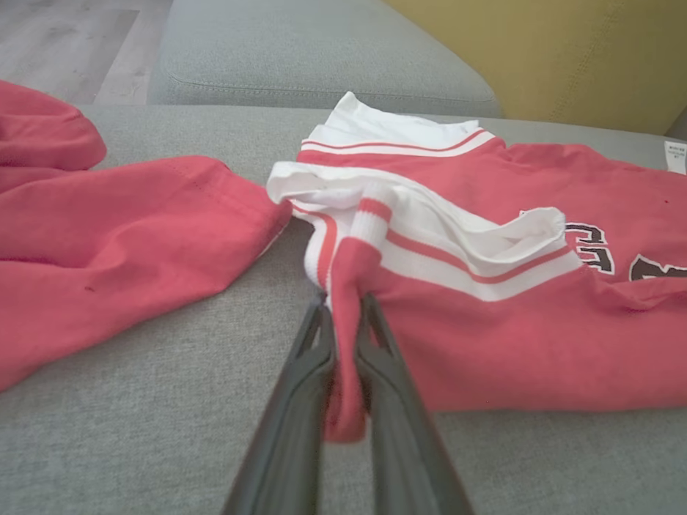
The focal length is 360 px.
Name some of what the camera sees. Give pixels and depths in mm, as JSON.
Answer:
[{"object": "yellow cushion", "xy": [570, 51], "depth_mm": 543}, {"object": "red cloth", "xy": [534, 344], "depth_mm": 147}]

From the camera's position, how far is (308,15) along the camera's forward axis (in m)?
0.642

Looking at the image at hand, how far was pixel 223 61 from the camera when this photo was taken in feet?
1.602

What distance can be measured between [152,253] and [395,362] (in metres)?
0.133

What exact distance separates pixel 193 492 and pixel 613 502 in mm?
163

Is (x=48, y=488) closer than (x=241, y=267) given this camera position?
Yes

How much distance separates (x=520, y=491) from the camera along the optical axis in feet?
0.438

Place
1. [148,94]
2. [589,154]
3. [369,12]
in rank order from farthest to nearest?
[369,12] → [148,94] → [589,154]

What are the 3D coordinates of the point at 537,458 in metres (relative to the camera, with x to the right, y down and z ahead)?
(0.080, 0.083, 0.142)

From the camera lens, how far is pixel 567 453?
145 millimetres

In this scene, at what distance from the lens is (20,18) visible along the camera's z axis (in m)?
1.538

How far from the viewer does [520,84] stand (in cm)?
62.8

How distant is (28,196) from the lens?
0.150m

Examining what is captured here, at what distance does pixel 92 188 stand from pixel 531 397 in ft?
0.696

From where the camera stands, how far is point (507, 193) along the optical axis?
25.8 cm

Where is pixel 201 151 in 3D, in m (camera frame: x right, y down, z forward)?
(-0.102, -0.077, 0.261)

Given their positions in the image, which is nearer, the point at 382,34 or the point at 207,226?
the point at 207,226

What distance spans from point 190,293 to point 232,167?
0.118 meters
